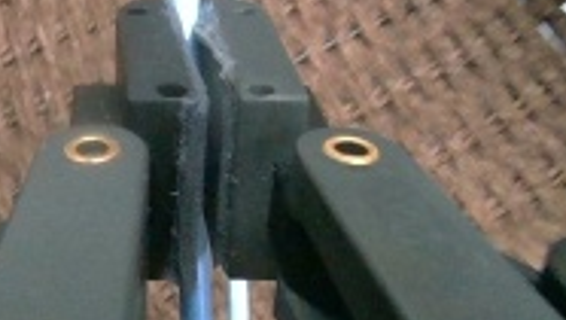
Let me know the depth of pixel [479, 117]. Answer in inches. 10.1 inches
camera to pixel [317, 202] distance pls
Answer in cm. 7.8 centimetres
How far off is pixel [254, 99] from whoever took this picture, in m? 0.087 metres
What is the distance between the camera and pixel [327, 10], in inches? 10.3 inches
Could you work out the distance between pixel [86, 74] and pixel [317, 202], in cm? 17.6 centimetres
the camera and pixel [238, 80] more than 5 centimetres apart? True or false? true
